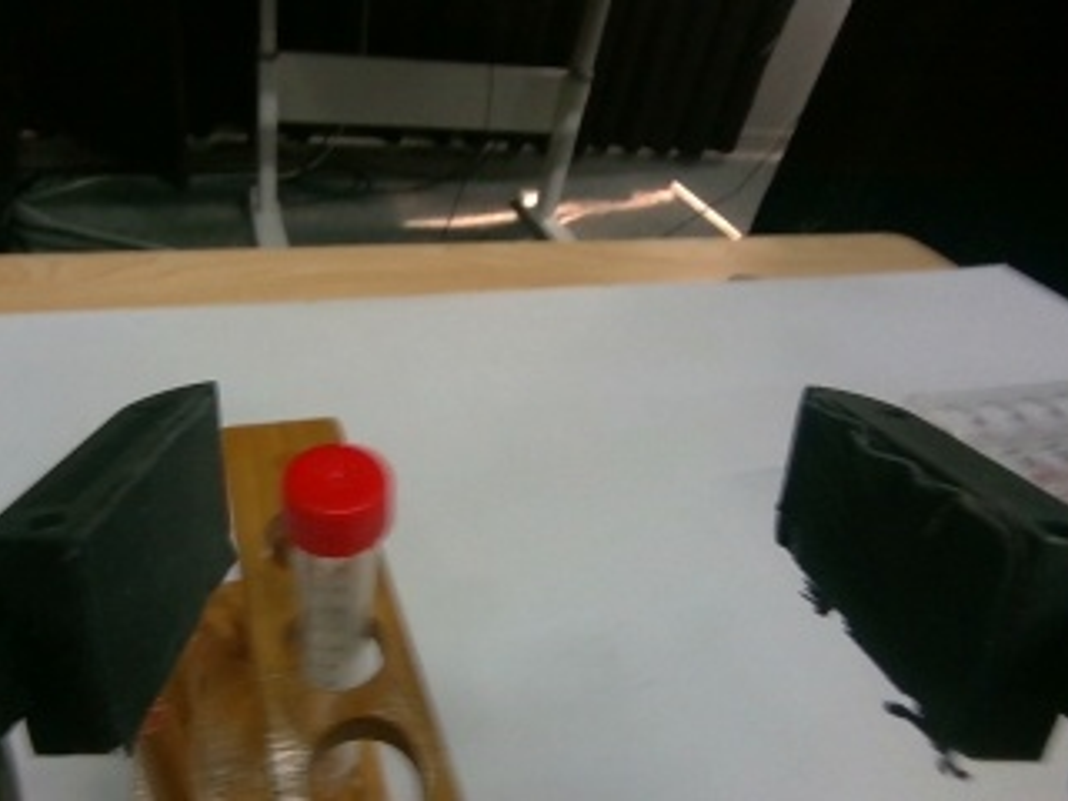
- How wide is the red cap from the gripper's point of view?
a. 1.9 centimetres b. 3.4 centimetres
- a
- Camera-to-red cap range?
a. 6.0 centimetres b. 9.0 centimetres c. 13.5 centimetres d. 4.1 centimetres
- c
